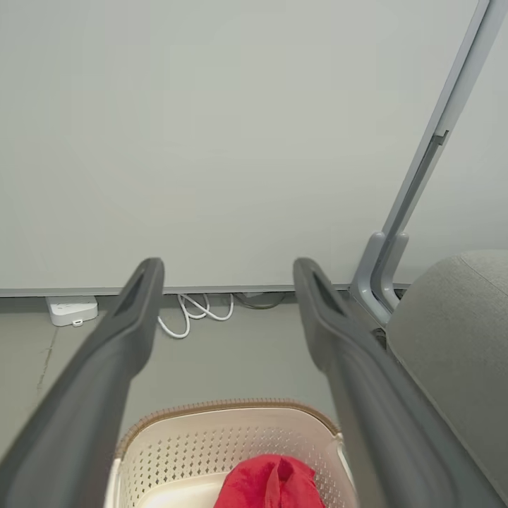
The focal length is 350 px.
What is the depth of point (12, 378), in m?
0.605
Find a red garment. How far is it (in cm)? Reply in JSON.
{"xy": [270, 482], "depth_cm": 42.2}
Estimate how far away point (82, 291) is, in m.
0.728
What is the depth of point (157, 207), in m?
0.675
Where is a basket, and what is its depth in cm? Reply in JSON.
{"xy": [185, 445], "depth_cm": 47.2}
